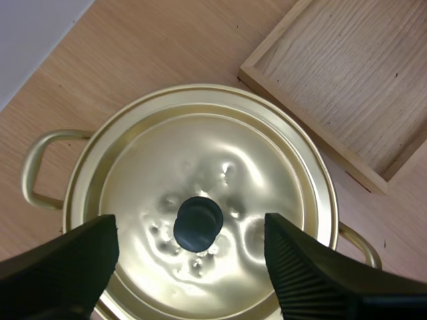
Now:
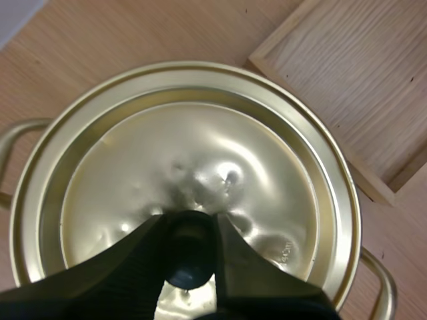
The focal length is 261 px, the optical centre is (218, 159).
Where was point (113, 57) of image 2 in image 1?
[122, 76]
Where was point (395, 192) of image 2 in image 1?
[387, 181]
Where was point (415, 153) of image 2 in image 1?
[407, 143]
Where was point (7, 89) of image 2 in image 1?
[35, 110]
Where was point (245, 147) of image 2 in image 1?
[236, 144]
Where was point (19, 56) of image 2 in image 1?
[45, 81]
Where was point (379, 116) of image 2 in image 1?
[368, 111]
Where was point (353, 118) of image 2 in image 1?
[343, 114]
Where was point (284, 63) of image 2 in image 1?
[274, 69]
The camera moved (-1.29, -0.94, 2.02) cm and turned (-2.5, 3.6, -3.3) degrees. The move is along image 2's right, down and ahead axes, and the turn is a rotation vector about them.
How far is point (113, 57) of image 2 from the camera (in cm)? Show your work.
Match in image 1: (122, 76)
Lens distortion: small
Corrected for the turn = (122, 76) rotated by (2.5, -3.6, 3.3) degrees = (107, 55)
Shift in x = 107 - 113 = -6 px, too small to triangulate
Depth by eye: about 20.5 cm
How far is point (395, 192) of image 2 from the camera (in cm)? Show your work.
Match in image 1: (387, 181)
Lens distortion: small
Corrected for the turn = (387, 181) rotated by (2.5, -3.6, 3.3) degrees = (363, 178)
Shift in x = 363 - 395 = -32 px
Pixels from centre = 363 - 218 = 145 px
Depth = (focal length * move right - pixels from centre * move ahead) / shift = (261 * (-1.29) - 145 * 2.02) / (-32) = (-336.69 - 292.9) / (-32) = -629.59 / (-32) = 19.7 cm
